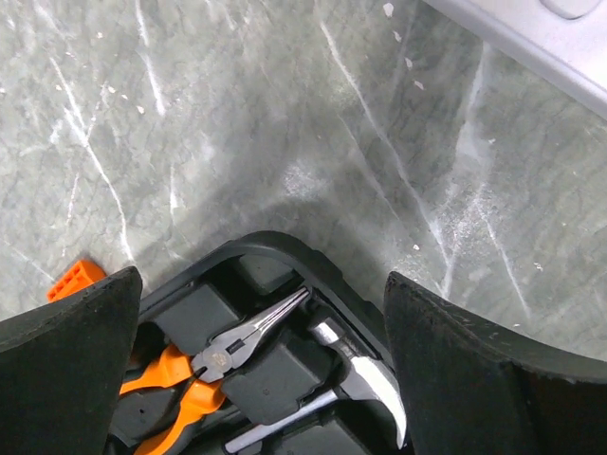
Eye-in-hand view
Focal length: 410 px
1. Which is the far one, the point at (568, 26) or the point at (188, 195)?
The point at (188, 195)
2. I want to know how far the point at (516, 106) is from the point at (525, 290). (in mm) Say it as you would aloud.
Seventy-eight millimetres
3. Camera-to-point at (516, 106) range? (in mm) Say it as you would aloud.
One hundred fifty-six millimetres
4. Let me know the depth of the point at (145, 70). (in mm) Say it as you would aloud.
One hundred seventy-three millimetres
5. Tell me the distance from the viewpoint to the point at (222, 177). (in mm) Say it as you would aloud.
One hundred eighty-five millimetres
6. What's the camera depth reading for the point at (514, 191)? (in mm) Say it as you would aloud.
One hundred sixty-seven millimetres
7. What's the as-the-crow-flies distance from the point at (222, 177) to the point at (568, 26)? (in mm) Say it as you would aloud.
One hundred thirty-four millimetres
